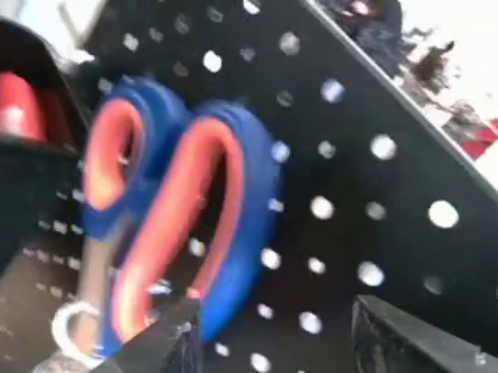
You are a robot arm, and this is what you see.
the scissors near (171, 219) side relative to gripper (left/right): left
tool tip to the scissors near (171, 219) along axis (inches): 2
